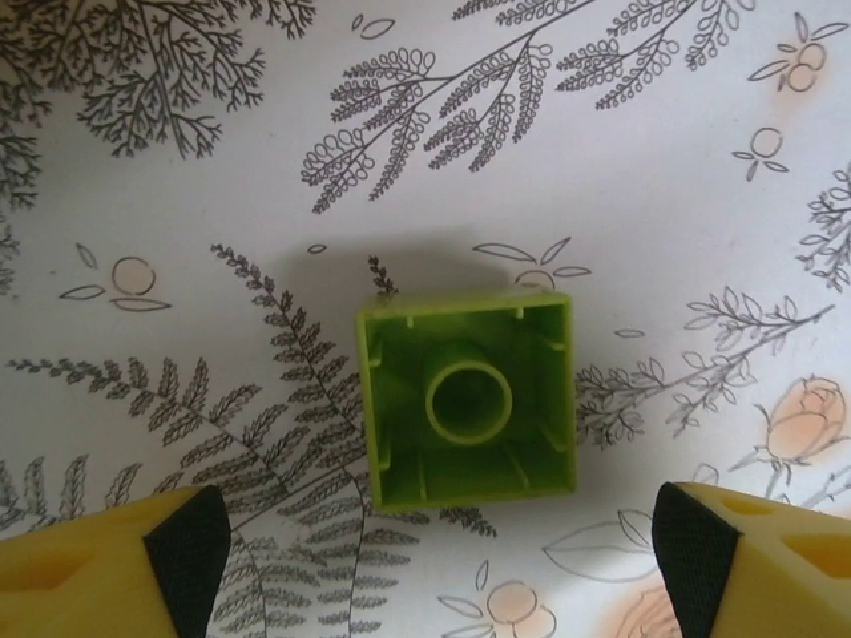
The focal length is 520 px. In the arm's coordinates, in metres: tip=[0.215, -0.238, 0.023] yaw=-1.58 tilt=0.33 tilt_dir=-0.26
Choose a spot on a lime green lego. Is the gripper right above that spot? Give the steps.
Lime green lego: at (466, 399)
Spot straight below the gripper: (439, 509)
Error right in the picture ≈ 0.006 m
Error up in the picture ≈ 0.019 m
Picture right, in the arm's axes = (cos(yaw), sin(yaw)) = (cos(-1.58), sin(-1.58)) = (-0.009, -1.000)
Picture up, in the arm's axes = (-sin(yaw), cos(yaw)) = (1.000, -0.009)
Move = error right × picture right + error up × picture up = 0.006 × (-0.009, -1.000) + 0.019 × (1.000, -0.009) = (0.019, -0.006) m
New position = tip + move = (0.215, -0.238) + (0.019, -0.006) = (0.234, -0.244) m
Distance to move = √(0.019² + (-0.006)²) = 0.01992 m
Lined up (within 0.02 m)? 0.01992 < 0.02, so yes
